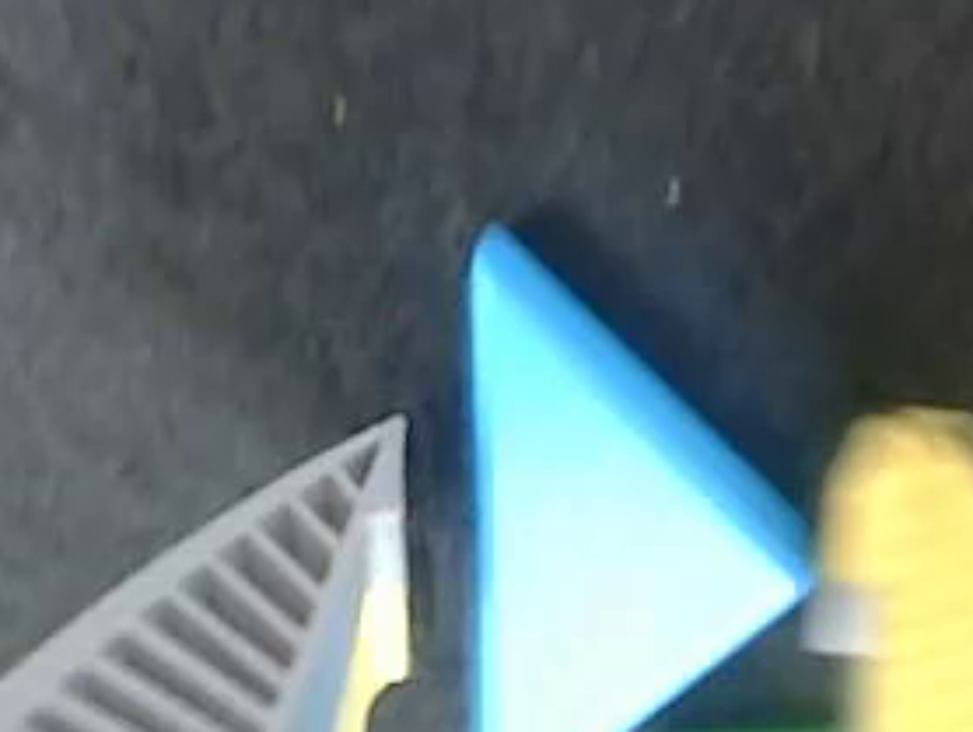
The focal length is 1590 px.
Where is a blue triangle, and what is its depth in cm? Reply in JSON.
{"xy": [579, 541], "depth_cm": 10.4}
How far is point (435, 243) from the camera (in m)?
0.099
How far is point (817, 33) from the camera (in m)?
0.091
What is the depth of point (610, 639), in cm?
10.7
